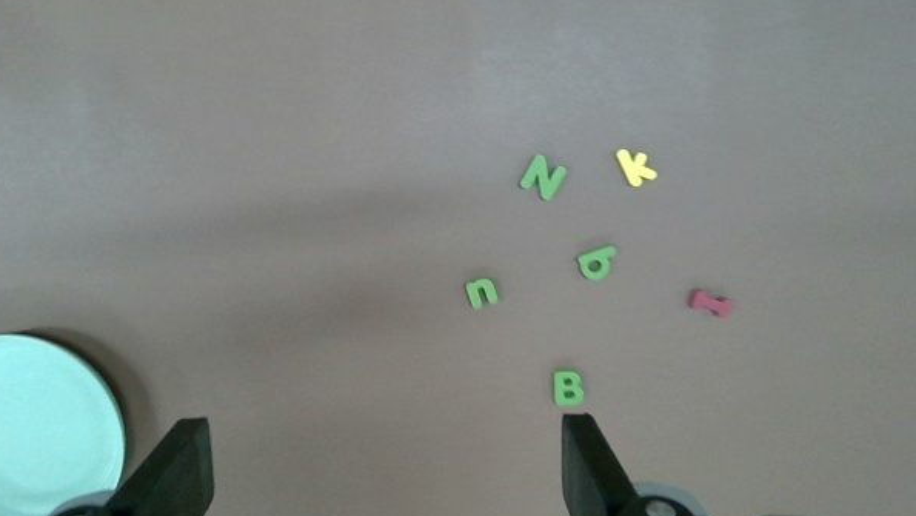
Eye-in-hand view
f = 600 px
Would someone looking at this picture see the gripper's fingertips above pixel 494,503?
Yes.
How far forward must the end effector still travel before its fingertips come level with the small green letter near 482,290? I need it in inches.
14.1 inches.
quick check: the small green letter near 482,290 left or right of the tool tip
Right.
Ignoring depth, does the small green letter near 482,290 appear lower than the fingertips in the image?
No.
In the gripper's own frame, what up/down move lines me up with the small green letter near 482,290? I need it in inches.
Down: 2.2 inches.
